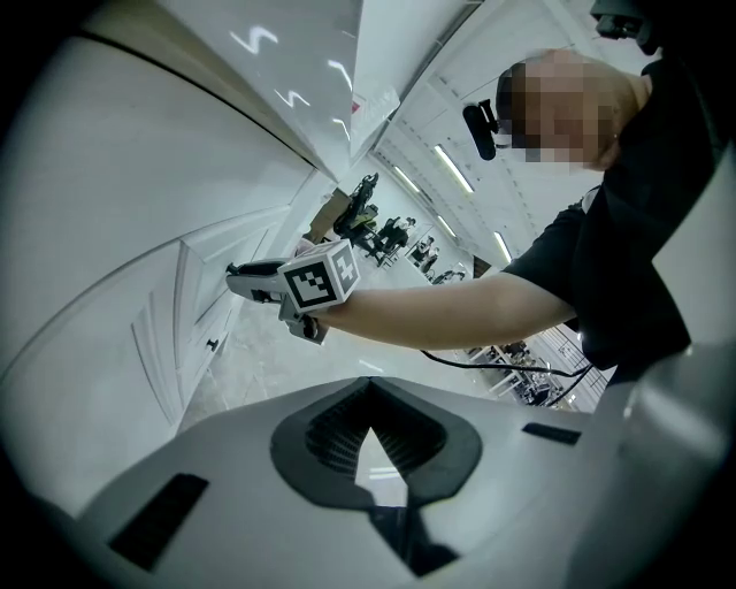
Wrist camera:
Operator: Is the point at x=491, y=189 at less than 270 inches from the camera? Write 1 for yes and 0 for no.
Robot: 1
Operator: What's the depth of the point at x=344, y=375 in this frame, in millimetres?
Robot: 1001 millimetres.
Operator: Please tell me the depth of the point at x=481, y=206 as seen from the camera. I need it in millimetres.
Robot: 3786 millimetres.
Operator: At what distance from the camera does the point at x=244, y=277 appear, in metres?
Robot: 0.226 metres.
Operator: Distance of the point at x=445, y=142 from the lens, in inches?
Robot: 104.9 inches.
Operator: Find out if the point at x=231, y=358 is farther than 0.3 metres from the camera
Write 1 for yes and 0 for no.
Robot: 1
